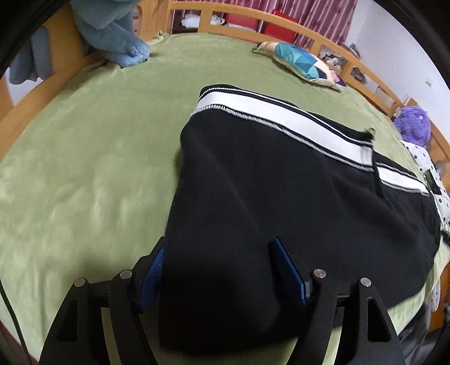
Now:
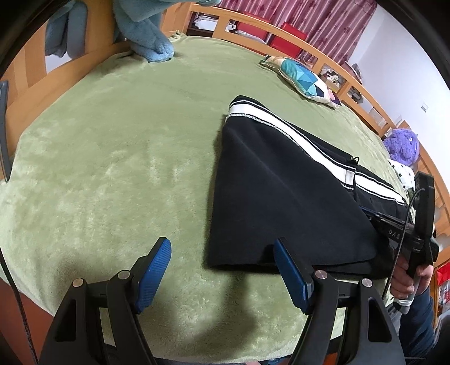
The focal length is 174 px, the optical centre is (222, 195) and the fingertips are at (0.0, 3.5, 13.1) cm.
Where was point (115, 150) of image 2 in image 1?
[60, 186]
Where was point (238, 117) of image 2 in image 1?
[204, 111]
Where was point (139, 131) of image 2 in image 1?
[90, 155]
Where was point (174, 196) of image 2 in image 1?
[118, 243]
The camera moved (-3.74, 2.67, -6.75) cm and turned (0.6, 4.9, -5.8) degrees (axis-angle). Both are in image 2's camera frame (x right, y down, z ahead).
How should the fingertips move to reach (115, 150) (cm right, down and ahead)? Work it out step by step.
Match in image 1: (60, 186)
Lens distortion: too large to triangulate
Depth by eye ≈ 16.3 cm
Right of the camera ≈ -12.1 cm
Down from the camera ≈ -5.0 cm
Offset = (right, down, depth) - fingertips = (-12.1, -5.0, 16.3) - (0.0, 3.5, 13.1) = (-12.1, -8.5, 3.2) cm
Between the fingers? no
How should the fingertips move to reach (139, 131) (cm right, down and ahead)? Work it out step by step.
Match in image 1: (90, 155)
Lens distortion: too large to triangulate
Depth by eye ≈ 19.1 cm
Right of the camera ≈ -10.5 cm
Down from the camera ≈ -8.1 cm
Offset = (right, down, depth) - fingertips = (-10.5, -8.1, 19.1) - (0.0, 3.5, 13.1) = (-10.5, -11.6, 6.0) cm
Between the fingers? no
